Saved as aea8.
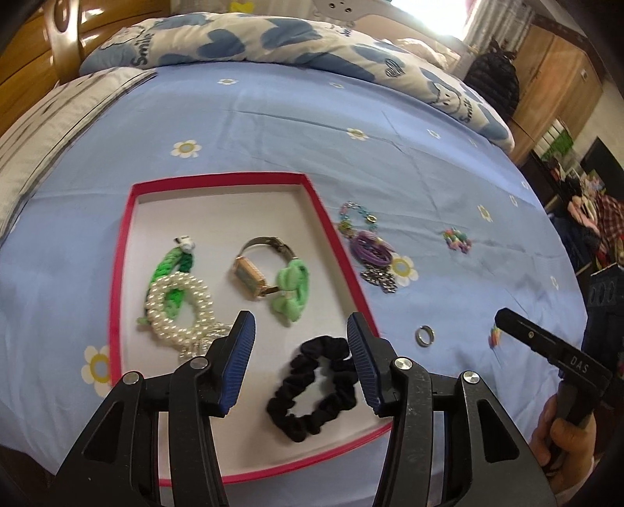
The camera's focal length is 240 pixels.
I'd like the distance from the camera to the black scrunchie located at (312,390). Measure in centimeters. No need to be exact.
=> 17 centimetres
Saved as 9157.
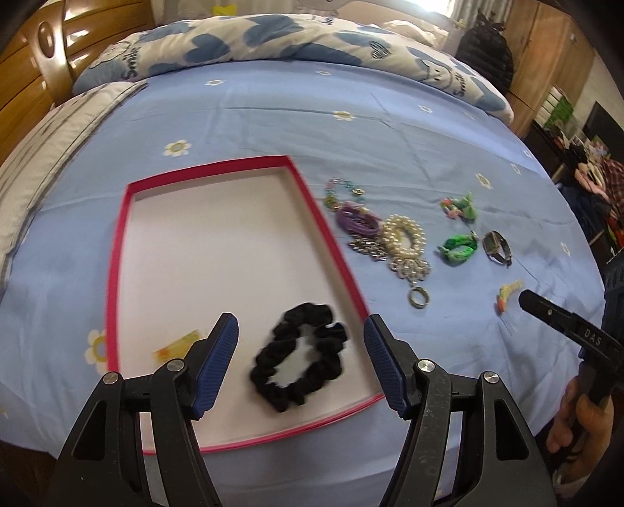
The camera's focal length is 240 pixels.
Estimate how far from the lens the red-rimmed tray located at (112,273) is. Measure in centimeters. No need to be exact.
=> 17 centimetres
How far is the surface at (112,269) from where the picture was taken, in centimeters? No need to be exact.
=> 17 centimetres
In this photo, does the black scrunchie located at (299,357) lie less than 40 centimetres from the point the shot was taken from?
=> yes
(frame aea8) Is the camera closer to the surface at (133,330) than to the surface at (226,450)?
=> no
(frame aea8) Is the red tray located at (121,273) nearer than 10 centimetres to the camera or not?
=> no
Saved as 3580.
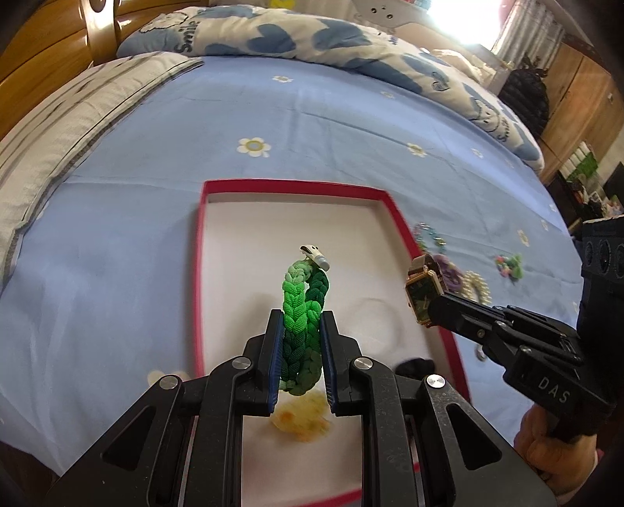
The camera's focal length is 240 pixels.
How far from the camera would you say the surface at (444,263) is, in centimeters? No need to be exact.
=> 25 centimetres
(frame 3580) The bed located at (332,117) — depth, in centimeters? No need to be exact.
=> 40 centimetres
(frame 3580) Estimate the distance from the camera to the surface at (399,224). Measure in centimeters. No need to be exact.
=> 26 centimetres
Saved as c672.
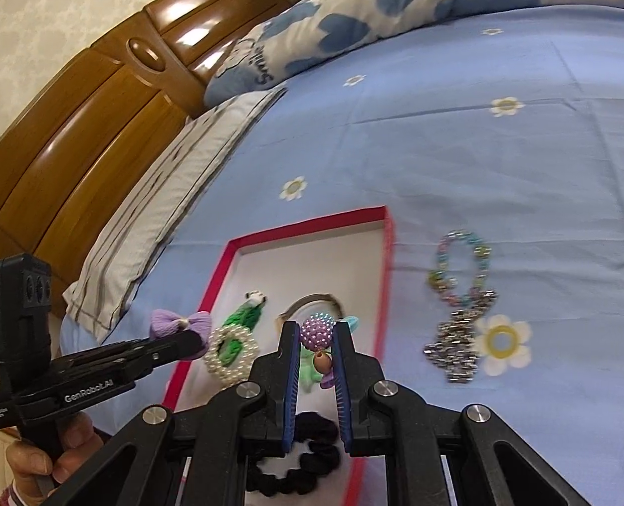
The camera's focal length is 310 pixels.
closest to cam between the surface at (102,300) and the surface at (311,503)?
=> the surface at (311,503)
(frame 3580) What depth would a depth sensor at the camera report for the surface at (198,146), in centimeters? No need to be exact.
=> 28 centimetres
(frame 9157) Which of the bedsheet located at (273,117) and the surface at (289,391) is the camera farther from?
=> the bedsheet located at (273,117)
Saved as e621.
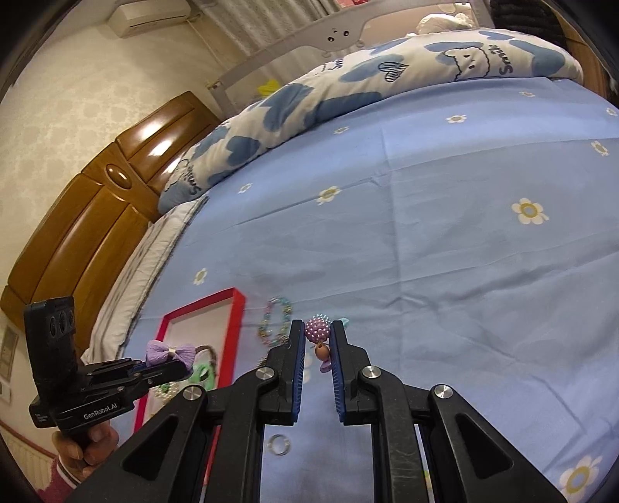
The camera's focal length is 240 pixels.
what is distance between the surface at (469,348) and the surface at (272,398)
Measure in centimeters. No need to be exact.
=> 18 centimetres
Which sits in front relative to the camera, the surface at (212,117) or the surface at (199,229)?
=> the surface at (199,229)
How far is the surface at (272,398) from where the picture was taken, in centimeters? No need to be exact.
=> 7 centimetres
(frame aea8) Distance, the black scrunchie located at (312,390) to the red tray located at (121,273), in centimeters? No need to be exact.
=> 20 centimetres
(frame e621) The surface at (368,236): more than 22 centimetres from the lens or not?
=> yes
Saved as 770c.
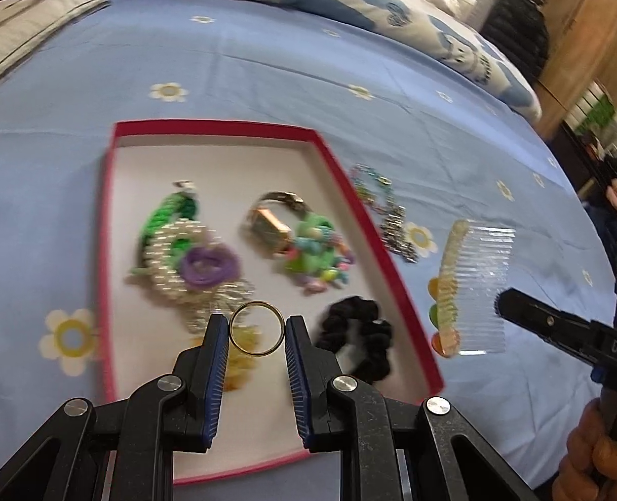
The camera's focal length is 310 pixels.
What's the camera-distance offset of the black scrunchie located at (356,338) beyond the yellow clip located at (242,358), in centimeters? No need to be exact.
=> 5 centimetres
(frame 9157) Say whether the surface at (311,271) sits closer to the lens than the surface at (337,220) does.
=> yes
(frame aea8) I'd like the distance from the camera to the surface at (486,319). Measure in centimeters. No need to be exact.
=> 26 centimetres
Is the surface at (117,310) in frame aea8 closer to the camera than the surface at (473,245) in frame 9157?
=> yes
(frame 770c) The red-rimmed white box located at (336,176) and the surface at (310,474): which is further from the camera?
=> the red-rimmed white box located at (336,176)
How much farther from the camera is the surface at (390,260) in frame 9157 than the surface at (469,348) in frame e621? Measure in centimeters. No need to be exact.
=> 8 centimetres
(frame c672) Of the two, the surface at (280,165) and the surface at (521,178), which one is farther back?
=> the surface at (280,165)
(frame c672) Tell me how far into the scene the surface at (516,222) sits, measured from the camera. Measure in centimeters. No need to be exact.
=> 23 centimetres
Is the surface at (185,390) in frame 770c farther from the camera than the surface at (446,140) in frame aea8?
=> no
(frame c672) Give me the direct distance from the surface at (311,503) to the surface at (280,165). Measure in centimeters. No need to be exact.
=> 47 centimetres
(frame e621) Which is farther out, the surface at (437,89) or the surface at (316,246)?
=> the surface at (437,89)
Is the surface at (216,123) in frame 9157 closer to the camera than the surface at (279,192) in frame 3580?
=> no
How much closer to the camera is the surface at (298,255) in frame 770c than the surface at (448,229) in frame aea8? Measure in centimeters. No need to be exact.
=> 11 centimetres
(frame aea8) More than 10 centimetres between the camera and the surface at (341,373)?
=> yes
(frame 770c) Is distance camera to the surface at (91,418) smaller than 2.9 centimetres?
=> no
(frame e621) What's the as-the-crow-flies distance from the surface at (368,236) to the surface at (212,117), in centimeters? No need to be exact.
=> 169 centimetres
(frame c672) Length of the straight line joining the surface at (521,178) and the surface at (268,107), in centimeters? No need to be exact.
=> 66 centimetres
